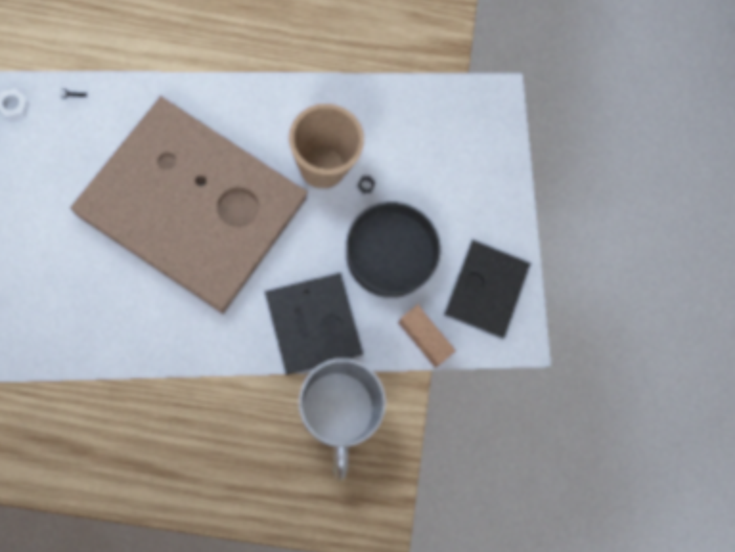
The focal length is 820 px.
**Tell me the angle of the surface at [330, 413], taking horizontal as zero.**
0°

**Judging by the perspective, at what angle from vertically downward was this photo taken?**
16°

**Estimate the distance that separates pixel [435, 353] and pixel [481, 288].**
87 millimeters

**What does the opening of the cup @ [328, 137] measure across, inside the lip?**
60 millimeters

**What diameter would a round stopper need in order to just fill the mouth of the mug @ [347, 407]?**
69 millimeters

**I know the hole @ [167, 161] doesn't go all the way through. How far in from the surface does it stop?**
9 millimeters

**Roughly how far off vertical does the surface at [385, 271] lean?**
90°

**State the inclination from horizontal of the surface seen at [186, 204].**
0°

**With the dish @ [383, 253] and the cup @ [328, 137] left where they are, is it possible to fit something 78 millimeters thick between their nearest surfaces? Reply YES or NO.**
NO

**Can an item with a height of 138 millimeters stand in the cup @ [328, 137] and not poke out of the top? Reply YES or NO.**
NO

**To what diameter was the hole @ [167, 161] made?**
18 millimeters

